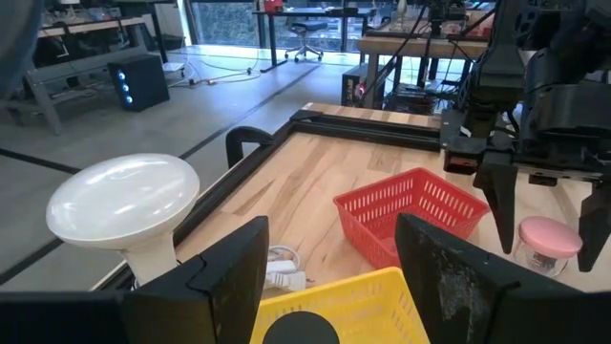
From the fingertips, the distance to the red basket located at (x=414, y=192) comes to 36.1 cm.
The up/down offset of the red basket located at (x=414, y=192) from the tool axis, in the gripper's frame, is 11.9 cm down.
